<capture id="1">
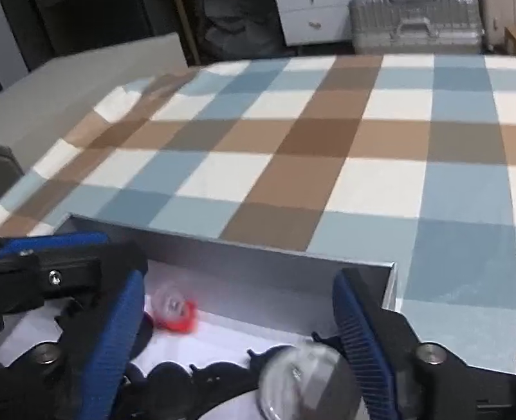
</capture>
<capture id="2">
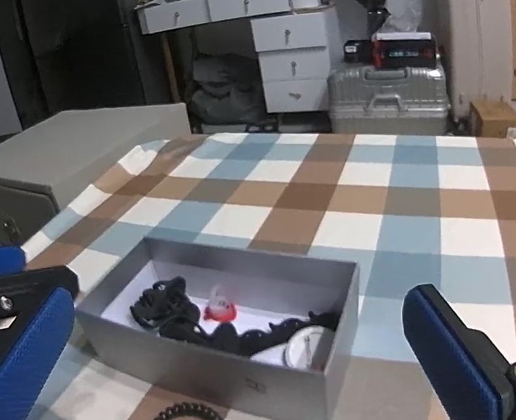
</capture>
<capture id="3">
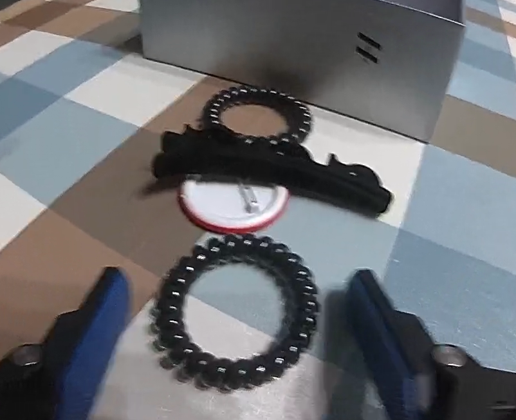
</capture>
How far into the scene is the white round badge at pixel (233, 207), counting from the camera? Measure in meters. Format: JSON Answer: {"value_m": 0.149}
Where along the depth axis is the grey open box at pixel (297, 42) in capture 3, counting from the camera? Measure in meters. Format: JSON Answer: {"value_m": 0.181}
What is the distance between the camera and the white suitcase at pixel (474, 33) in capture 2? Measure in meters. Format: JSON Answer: {"value_m": 1.314}
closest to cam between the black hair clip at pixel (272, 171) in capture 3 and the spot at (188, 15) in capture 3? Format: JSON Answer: {"value": "black hair clip at pixel (272, 171) in capture 3"}
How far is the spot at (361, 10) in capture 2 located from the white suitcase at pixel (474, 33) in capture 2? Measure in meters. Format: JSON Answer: {"value_m": 0.679}
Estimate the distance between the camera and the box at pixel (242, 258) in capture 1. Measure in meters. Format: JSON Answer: {"value_m": 0.168}
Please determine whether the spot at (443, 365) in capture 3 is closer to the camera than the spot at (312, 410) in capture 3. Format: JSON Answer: {"value": true}
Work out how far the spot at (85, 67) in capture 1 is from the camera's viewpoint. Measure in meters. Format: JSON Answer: {"value_m": 0.617}
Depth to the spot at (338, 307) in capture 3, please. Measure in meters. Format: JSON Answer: {"value_m": 0.125}
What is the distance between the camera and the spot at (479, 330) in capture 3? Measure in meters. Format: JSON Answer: {"value_m": 0.118}
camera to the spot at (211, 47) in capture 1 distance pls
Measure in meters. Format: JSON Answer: {"value_m": 1.835}
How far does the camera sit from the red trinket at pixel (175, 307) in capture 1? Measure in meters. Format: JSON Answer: {"value_m": 0.206}
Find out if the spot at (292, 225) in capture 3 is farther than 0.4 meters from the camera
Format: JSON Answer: {"value": false}
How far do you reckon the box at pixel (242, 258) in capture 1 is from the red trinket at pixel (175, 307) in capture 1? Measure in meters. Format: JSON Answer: {"value_m": 0.062}
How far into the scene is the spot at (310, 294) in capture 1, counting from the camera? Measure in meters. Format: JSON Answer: {"value_m": 0.166}
